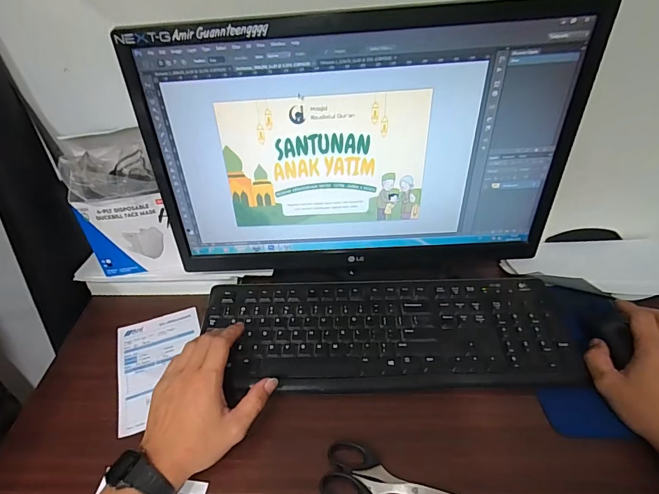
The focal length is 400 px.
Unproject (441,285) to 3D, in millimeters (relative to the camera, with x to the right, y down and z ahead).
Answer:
(145, 51, 526)

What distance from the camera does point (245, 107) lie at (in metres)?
0.393

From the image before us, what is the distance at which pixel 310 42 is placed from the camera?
362 mm

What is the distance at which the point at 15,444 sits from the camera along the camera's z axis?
0.387 metres

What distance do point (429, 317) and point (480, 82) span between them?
26.2 cm

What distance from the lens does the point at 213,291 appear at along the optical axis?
0.541 metres

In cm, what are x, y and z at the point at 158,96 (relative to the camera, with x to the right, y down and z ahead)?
(-16.6, -14.5, 38.3)

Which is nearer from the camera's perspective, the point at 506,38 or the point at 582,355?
the point at 506,38

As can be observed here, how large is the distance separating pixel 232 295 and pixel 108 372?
0.603 feet

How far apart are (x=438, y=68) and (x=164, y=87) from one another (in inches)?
10.19

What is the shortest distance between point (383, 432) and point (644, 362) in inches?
10.47

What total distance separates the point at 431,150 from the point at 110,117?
41.1cm

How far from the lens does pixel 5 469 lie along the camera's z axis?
366 mm

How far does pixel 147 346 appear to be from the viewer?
0.498m

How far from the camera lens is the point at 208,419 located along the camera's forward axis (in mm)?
366

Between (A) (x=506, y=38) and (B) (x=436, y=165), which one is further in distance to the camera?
(B) (x=436, y=165)

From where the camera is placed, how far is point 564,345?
45.9 cm

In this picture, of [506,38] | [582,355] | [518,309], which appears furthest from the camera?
[518,309]

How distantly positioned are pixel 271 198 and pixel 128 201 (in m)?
0.183

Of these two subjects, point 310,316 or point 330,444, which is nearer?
point 330,444

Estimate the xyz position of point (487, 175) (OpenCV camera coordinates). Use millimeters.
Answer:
(168, -76, 439)

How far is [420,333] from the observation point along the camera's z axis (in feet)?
1.552

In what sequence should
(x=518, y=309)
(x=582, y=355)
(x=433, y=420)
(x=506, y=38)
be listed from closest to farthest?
(x=506, y=38), (x=433, y=420), (x=582, y=355), (x=518, y=309)
